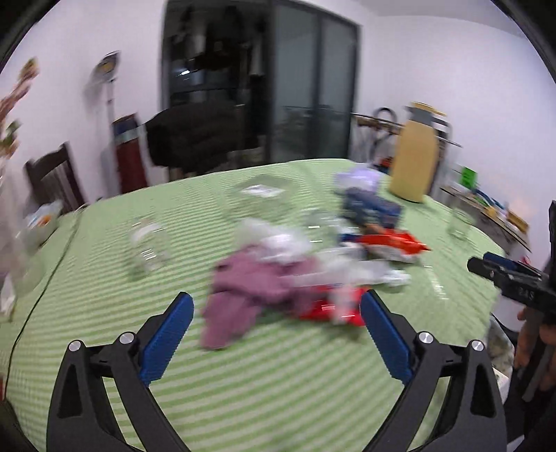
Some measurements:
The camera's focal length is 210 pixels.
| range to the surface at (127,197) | 513 mm. |
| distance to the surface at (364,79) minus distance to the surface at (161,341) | 1995 mm. |
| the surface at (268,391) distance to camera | 167 mm. |
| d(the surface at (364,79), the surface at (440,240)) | 2744 mm. |
